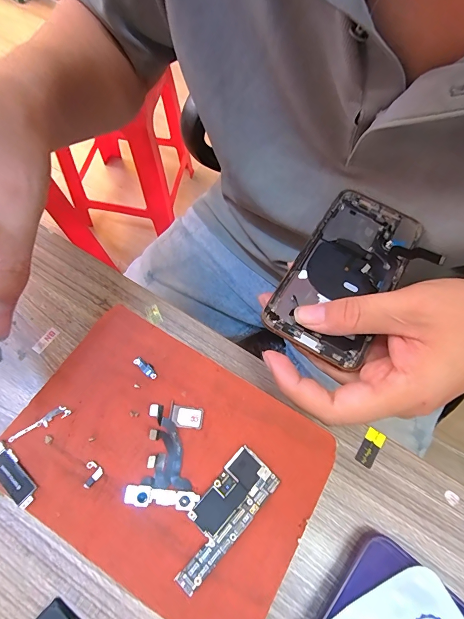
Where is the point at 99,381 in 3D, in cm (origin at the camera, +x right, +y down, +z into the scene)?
(-7.7, 4.1, 20.5)

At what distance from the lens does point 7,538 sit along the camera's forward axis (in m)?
0.206

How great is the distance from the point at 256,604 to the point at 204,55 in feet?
1.115

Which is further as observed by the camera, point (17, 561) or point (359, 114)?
point (359, 114)

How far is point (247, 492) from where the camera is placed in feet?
0.600

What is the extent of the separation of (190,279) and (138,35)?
24.9cm

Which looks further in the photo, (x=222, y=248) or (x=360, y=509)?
(x=222, y=248)

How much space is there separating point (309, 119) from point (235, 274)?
8.67 inches

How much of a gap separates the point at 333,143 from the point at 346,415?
0.649 ft

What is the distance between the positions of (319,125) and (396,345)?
168mm

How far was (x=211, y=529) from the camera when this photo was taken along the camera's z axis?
6.90 inches

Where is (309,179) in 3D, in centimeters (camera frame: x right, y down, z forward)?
(6.7, -11.4, 31.0)

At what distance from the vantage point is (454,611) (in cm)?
18.5

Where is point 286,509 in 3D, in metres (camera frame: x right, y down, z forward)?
(0.028, 0.104, 0.184)

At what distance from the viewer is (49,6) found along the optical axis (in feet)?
5.498

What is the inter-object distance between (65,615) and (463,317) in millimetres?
267

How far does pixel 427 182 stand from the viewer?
25.6 cm

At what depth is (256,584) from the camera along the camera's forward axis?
170mm

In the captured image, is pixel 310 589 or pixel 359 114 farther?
pixel 359 114

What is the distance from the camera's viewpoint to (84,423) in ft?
0.646

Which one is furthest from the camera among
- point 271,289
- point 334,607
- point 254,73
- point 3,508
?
point 271,289

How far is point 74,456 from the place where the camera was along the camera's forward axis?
190 mm

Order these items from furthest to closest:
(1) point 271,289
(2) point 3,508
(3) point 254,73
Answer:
(1) point 271,289
(3) point 254,73
(2) point 3,508
